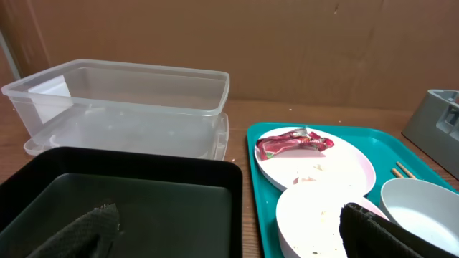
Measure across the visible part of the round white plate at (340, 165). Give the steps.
True size ~ 18.2 cm
Opposite edges: (256, 157), (371, 164)
Size in the image = sqrt((371 - 256)**2 + (164 - 157)**2) = 115 px
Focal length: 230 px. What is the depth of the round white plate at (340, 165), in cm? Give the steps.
Depth = focal length * true size / size in the image = 230 * 18.2 / 115 = 36.4 cm
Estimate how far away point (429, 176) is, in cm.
37.4
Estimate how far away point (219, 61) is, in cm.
55.9
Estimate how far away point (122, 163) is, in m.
0.32
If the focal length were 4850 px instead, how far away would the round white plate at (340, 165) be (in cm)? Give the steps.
Depth = focal length * true size / size in the image = 4850 * 18.2 / 115 = 767.6 cm
